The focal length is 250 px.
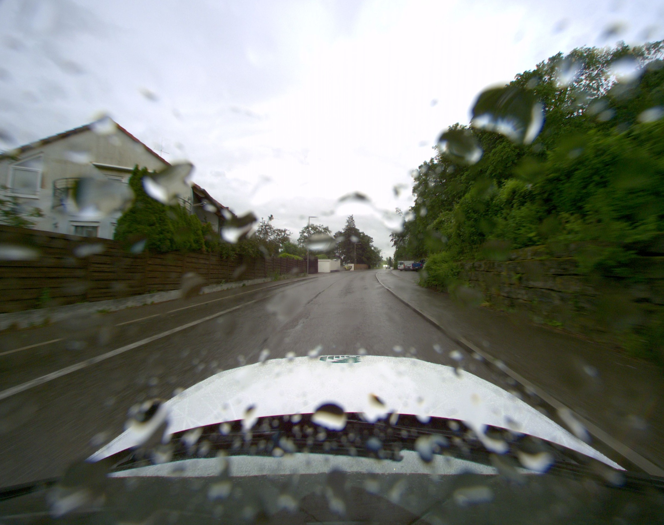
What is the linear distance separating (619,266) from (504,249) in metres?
4.08

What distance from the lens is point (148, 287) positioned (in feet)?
29.0

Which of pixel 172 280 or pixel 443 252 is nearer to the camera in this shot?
pixel 172 280

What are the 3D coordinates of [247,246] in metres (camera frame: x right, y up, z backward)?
(-5.50, 0.90, -15.26)

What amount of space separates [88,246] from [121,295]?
176 centimetres

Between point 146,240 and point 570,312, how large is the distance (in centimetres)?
1196

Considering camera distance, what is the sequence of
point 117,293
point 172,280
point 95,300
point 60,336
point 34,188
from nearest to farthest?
point 60,336
point 95,300
point 117,293
point 172,280
point 34,188

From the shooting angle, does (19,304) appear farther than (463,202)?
No

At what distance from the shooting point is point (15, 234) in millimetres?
5326

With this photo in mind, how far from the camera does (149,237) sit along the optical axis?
28.3ft

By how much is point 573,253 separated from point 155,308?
37.7 feet

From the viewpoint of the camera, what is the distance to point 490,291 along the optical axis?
26.6ft

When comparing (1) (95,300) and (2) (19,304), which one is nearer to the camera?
(2) (19,304)

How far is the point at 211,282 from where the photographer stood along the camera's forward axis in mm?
12725

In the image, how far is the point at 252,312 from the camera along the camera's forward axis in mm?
8068

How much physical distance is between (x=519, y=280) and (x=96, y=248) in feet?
39.0

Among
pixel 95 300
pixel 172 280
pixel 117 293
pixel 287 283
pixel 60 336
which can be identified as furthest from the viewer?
pixel 287 283

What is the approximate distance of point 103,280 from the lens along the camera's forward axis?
716cm

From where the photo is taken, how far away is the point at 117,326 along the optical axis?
5.93 m

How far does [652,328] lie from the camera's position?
3.56 meters

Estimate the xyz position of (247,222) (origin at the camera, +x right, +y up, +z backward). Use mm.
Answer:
(-6308, 2697, -17496)

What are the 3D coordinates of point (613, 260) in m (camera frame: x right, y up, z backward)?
(4.71, 0.01, -4.22)

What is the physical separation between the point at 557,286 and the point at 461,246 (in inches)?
263
